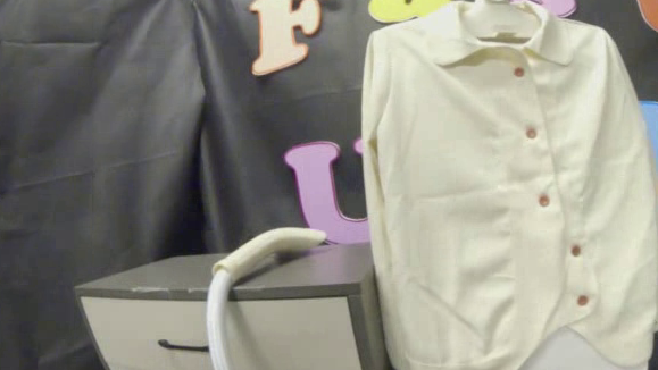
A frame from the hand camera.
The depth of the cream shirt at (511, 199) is 415 mm.
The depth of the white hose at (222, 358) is 370 mm.
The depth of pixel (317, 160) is 947 mm.
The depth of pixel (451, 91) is 455 mm.
